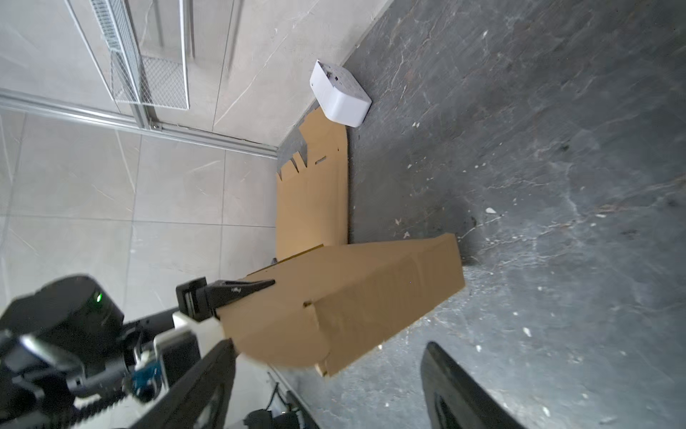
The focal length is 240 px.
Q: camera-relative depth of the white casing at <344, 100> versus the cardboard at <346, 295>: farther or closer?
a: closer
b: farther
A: b
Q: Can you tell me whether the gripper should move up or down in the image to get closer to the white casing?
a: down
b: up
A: b
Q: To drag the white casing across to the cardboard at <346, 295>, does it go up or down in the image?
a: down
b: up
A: a
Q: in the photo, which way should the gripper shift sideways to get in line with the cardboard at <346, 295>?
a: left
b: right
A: b
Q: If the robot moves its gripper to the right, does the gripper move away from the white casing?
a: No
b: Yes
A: a
